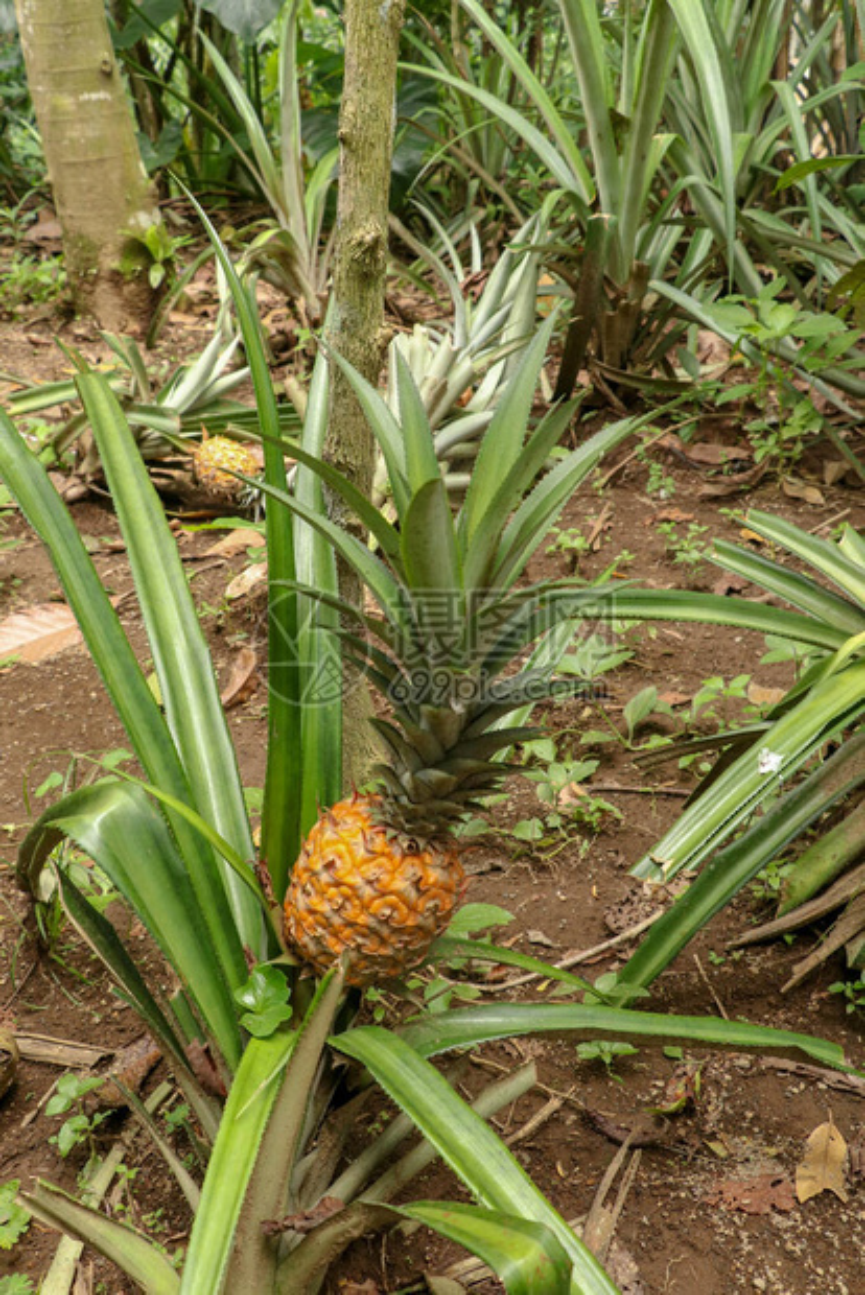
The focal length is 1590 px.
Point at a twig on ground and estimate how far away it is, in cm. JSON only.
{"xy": [573, 957], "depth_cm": 119.2}
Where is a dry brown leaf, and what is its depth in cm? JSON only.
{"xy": [822, 1164], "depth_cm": 104.7}
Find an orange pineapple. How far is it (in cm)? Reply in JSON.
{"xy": [435, 673], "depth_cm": 90.5}
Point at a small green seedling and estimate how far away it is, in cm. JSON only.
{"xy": [80, 1116], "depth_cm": 106.5}
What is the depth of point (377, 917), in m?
0.915
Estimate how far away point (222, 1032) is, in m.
0.948
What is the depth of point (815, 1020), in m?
1.141
